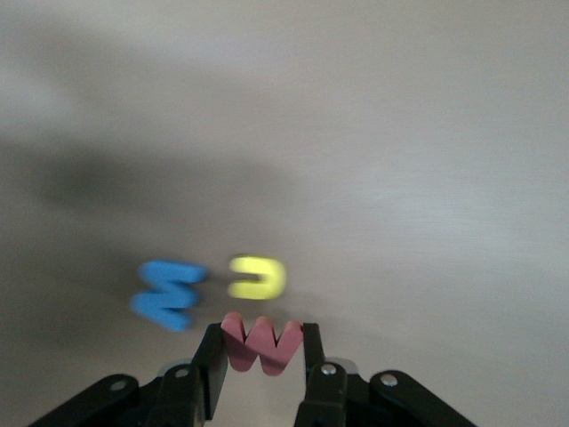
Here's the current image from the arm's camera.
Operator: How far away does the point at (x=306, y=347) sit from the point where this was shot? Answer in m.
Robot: 0.136 metres
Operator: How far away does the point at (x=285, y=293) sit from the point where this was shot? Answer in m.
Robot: 0.199 metres
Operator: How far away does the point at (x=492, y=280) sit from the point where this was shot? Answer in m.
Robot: 0.198 metres
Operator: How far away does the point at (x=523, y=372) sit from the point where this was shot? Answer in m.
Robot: 0.203 metres
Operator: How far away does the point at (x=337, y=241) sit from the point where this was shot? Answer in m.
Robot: 0.197 metres
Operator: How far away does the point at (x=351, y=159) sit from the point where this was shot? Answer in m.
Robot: 0.193 metres
